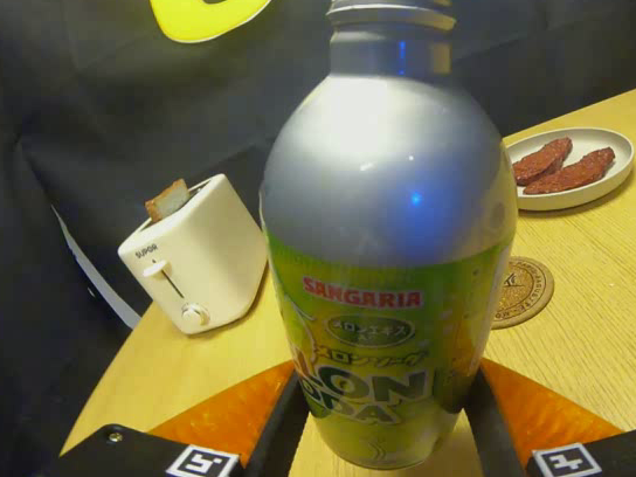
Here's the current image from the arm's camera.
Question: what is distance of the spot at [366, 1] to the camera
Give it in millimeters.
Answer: About 65 mm.

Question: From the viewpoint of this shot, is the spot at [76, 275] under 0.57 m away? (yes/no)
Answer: No.

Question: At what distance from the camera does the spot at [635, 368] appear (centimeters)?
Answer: Estimated at 15.3 cm.

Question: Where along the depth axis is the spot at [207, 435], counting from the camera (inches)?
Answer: 3.6 in.

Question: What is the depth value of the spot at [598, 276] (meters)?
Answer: It's about 0.235 m away.

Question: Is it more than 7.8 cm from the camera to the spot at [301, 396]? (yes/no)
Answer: Yes.

